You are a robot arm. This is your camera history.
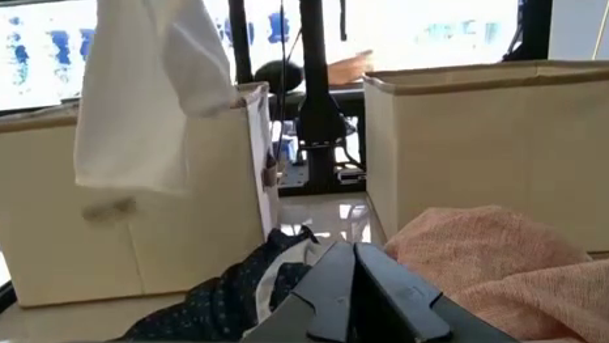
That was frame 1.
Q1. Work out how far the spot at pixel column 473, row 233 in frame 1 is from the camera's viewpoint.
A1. 29.0 cm

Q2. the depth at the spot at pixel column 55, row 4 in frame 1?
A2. 301.8 cm

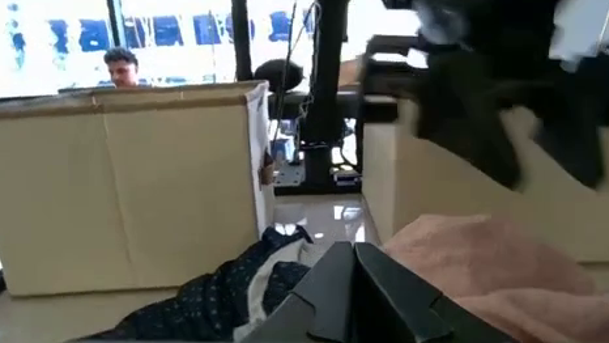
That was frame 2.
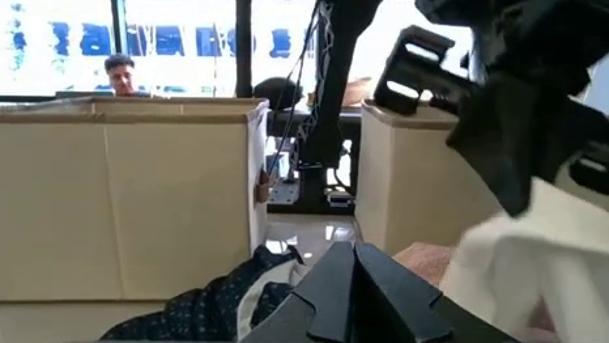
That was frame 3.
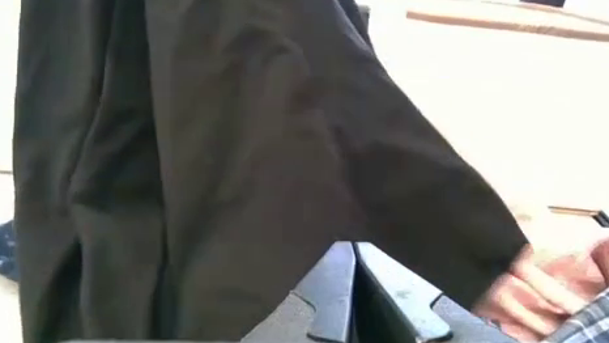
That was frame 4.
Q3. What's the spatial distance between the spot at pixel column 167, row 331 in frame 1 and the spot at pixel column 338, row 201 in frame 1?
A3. 40.8 cm

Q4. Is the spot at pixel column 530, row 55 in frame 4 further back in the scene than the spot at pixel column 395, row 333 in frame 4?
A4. yes

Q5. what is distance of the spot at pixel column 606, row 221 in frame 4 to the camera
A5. 49.1 cm

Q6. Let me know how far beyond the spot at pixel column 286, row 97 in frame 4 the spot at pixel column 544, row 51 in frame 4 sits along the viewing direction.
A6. 22.9 cm

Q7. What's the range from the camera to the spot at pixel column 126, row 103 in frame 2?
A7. 42.4 cm

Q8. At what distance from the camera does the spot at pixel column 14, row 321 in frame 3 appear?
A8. 43.6 cm

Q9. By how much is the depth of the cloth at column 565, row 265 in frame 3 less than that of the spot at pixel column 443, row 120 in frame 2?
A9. 6.9 cm

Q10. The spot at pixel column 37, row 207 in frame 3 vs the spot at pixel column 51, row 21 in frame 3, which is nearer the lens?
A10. the spot at pixel column 37, row 207 in frame 3

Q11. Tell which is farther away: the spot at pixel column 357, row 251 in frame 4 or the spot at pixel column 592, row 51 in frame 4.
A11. the spot at pixel column 592, row 51 in frame 4

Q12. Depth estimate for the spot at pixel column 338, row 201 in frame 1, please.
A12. 72.0 cm

